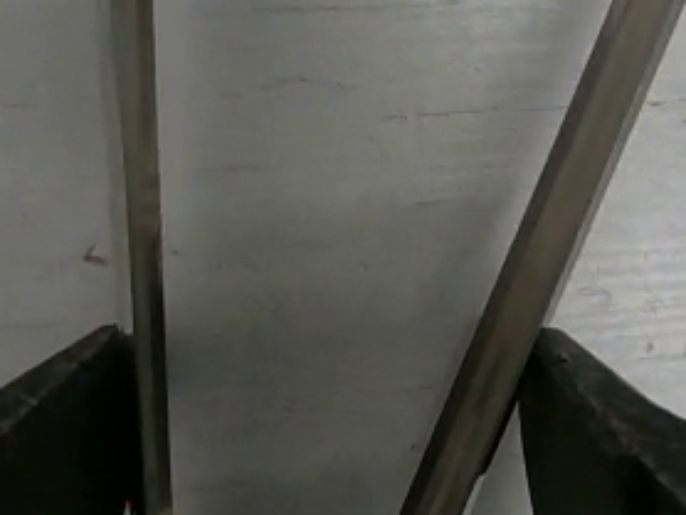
So how far away from us is the spot at pixel [524, 198] in this picture? No need to be exact. Write numbers in words.
One hundred forty-eight millimetres
farther from camera: the spot at pixel [566, 474] or the spot at pixel [462, 114]?
The spot at pixel [462, 114]
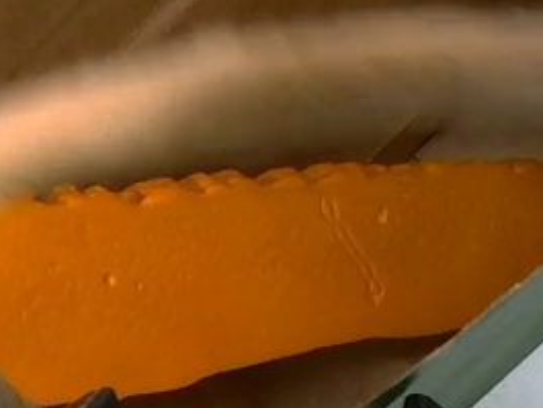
So how far away from us is the spot at pixel [384, 265] in this picture? No need to be exact. Write numbers in words.
Two hundred twenty-eight millimetres
farther from camera: the spot at pixel [130, 384] or the spot at pixel [525, 406]?
The spot at pixel [525, 406]
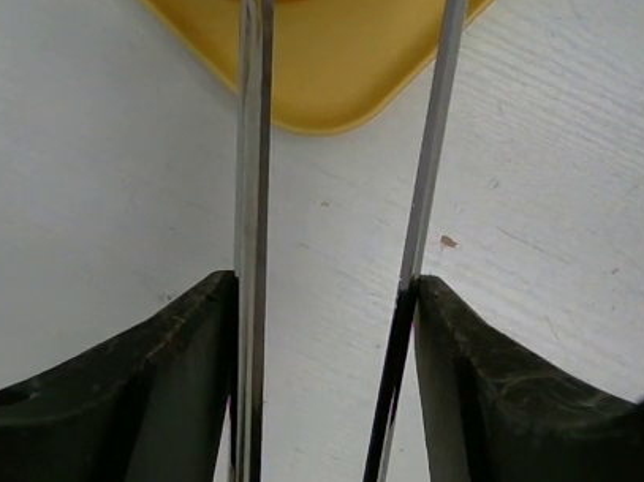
So how far away from us is the spot at pixel [146, 291] in this picture? No need to be exact. Write numbers in words.
Two hundred sixty-five millimetres
farther from camera: the spot at pixel [429, 135] or the spot at pixel [89, 444]?
The spot at pixel [429, 135]
